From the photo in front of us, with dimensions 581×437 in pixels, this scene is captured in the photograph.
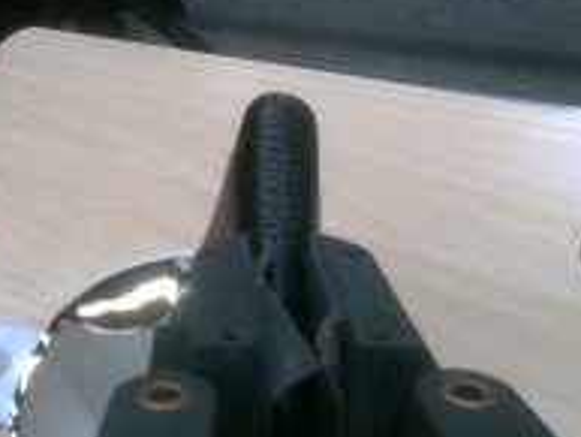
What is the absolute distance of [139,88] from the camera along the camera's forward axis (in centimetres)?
49.8

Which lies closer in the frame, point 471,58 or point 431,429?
point 431,429

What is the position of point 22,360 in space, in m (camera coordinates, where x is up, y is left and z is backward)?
(-0.078, 0.148, -0.343)

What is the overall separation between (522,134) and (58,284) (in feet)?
0.940

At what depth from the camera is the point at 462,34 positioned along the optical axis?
1560 mm

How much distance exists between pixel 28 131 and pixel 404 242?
31.1 cm

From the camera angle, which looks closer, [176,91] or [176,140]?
[176,140]

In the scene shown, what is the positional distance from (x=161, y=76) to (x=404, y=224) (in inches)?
9.42

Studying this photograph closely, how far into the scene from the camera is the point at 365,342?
0.079m

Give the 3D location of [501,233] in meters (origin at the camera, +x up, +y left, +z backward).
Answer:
(-0.008, -0.106, -0.349)

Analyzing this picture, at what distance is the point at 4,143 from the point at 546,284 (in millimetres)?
394

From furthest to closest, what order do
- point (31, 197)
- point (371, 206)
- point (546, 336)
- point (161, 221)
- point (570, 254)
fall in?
point (31, 197) > point (161, 221) > point (371, 206) > point (570, 254) > point (546, 336)

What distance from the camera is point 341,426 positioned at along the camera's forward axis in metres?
0.081

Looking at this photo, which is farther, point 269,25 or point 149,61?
point 269,25

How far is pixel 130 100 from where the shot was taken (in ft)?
1.612

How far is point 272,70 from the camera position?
1.562 feet

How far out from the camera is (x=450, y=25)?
1560 mm

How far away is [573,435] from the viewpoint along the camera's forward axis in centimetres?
27.9

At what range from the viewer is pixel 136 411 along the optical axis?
0.217ft

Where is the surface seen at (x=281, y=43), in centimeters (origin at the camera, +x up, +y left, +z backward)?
(47.8, 3.2, -182.5)

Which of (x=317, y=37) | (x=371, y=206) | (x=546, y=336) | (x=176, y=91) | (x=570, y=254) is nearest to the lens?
(x=546, y=336)

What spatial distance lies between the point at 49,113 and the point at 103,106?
49mm

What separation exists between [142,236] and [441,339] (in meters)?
0.188
